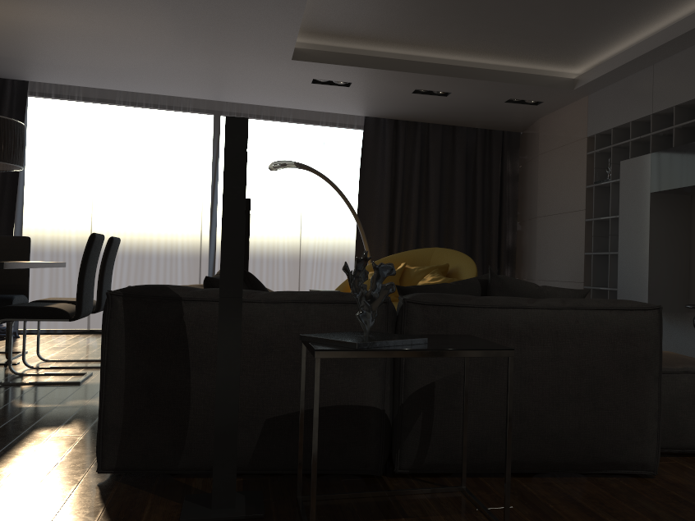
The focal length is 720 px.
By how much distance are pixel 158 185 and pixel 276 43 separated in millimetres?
3030

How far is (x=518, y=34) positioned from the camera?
5612 millimetres

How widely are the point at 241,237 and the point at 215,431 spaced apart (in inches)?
24.5

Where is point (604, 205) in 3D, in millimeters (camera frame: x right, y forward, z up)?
(2388, 6497, 514)

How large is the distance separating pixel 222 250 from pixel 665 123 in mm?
4471

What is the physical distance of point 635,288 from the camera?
5716 mm

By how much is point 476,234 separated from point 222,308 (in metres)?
6.64

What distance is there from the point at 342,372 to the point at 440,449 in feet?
1.53

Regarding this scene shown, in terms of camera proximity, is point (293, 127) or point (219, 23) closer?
point (219, 23)

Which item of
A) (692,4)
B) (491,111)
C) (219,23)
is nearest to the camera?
(692,4)

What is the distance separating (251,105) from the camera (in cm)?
848

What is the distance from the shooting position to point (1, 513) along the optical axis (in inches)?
95.7

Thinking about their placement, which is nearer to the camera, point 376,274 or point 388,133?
point 376,274

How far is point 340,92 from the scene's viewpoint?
7.16m

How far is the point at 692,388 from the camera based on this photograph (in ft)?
9.79

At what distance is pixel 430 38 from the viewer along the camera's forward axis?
590cm

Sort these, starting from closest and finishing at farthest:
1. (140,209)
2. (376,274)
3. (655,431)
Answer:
1. (376,274)
2. (655,431)
3. (140,209)

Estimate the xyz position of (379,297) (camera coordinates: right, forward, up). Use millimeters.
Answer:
(105, 2329, -118)

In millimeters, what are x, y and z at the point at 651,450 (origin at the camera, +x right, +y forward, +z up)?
(1178, 2690, -744)

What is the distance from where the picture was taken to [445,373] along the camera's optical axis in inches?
106

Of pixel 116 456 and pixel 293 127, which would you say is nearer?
pixel 116 456

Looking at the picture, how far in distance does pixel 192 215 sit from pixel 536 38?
432 cm

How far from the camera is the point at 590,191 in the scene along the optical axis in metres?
6.66
